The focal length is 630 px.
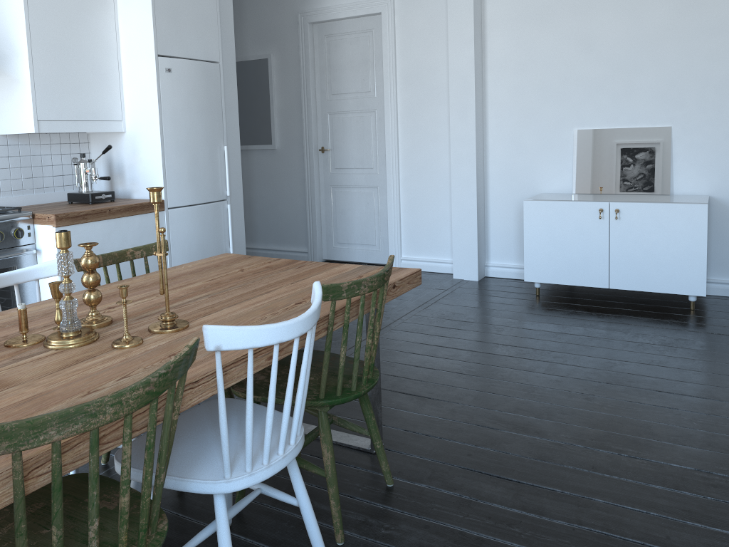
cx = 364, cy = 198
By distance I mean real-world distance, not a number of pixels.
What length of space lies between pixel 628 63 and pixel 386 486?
3.74 meters

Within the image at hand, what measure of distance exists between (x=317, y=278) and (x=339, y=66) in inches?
156

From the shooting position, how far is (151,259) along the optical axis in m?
4.03

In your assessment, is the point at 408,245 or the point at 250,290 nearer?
the point at 250,290

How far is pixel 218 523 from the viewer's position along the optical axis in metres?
1.52

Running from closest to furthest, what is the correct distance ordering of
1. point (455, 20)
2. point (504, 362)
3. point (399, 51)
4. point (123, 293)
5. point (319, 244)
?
1. point (123, 293)
2. point (504, 362)
3. point (455, 20)
4. point (399, 51)
5. point (319, 244)

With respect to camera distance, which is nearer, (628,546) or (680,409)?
(628,546)

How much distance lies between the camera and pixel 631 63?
4706 mm

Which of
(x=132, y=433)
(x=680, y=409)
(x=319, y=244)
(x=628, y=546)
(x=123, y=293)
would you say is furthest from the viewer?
(x=319, y=244)

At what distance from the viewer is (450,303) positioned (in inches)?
182

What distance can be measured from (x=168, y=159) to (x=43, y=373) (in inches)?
109

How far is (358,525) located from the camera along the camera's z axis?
2.02 meters

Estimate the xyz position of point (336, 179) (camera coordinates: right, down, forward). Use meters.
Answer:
(-0.28, -0.19, 6.16)

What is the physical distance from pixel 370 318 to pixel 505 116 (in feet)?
11.8

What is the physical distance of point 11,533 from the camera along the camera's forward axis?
4.31 feet

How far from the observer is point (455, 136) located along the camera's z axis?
17.2ft

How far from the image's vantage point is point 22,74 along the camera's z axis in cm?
365

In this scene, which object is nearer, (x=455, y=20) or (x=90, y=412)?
(x=90, y=412)

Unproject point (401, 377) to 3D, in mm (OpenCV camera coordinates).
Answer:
(193, 925, 3240)

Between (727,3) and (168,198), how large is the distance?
406cm

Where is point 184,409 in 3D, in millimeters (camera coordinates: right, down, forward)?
(-396, 464, 1382)

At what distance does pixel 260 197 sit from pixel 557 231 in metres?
3.23

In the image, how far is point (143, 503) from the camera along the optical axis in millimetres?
1221
